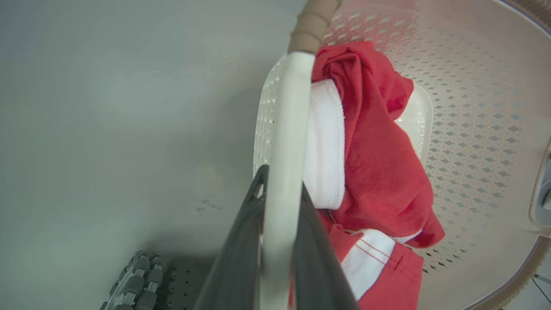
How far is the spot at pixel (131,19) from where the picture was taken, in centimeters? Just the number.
25.1

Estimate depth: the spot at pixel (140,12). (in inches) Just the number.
9.9

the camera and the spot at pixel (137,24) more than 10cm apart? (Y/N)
Y

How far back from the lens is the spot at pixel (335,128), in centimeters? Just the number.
13.0

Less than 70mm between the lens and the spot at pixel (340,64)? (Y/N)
N

